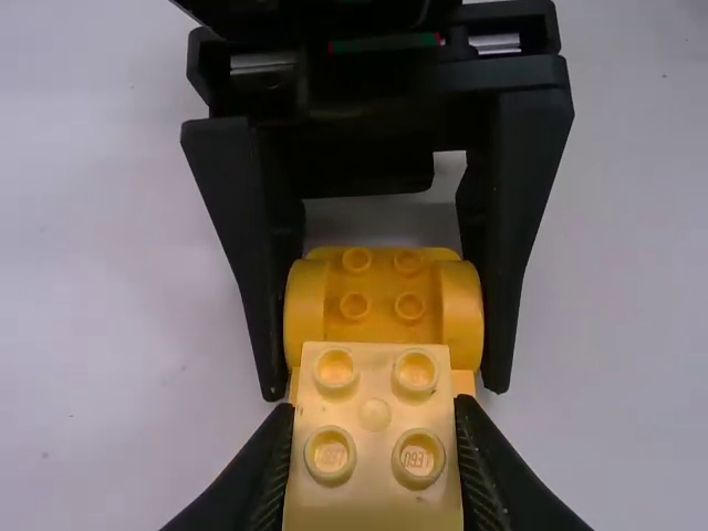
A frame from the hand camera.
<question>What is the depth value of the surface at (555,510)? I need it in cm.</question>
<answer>5.4 cm</answer>
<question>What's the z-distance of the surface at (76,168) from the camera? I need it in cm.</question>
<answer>19.1 cm</answer>
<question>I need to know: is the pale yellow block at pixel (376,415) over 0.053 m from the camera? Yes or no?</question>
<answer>yes</answer>
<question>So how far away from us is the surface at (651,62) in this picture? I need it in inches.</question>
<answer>9.2 in</answer>
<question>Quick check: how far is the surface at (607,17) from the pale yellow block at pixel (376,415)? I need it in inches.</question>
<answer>11.4 in</answer>
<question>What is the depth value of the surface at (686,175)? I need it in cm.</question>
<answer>19.0 cm</answer>
